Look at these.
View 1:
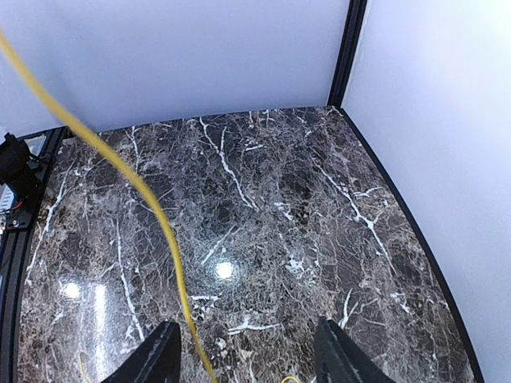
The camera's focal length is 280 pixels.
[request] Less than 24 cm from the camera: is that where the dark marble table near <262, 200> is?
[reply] No.
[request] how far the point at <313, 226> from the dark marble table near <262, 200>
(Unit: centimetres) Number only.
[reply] 9.9
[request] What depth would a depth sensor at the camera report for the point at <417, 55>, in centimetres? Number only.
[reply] 42.0
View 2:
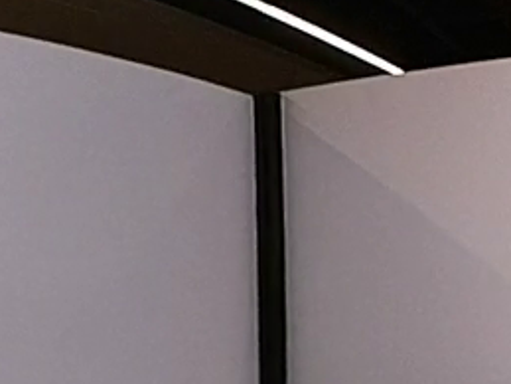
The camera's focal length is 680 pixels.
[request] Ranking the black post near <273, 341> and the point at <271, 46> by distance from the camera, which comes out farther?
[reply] point at <271, 46>
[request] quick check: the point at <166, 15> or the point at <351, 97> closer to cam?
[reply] point at <351, 97>
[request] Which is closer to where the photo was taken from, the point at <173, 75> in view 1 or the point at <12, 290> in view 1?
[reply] point at <12, 290> in view 1
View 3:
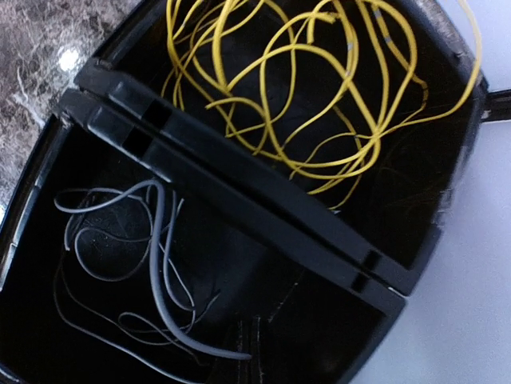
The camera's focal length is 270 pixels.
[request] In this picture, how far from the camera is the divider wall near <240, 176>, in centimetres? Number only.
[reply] 7.9
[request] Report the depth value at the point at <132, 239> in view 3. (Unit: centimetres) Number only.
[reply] 14.5
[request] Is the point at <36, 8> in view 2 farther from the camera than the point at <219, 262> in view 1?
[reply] Yes.
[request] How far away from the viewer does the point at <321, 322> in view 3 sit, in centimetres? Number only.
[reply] 13.0
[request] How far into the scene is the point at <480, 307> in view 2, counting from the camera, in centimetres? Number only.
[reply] 80.2
